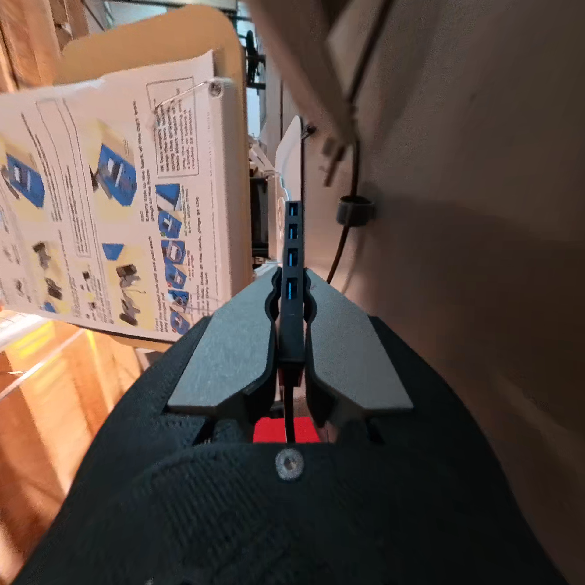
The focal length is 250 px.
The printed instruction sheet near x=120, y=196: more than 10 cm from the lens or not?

Yes

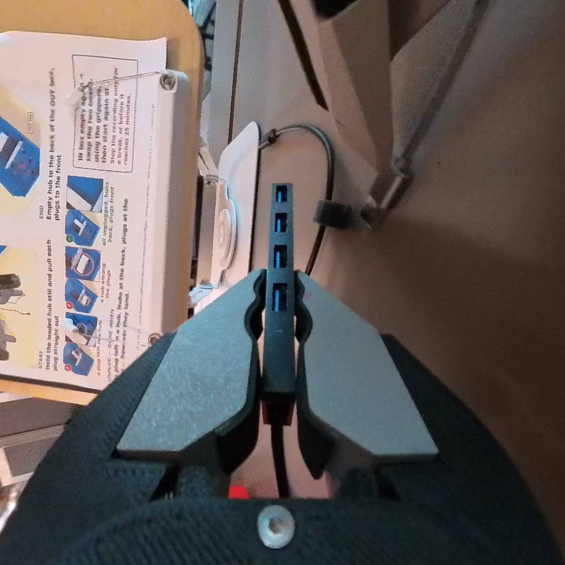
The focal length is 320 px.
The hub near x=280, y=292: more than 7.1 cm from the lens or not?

Yes

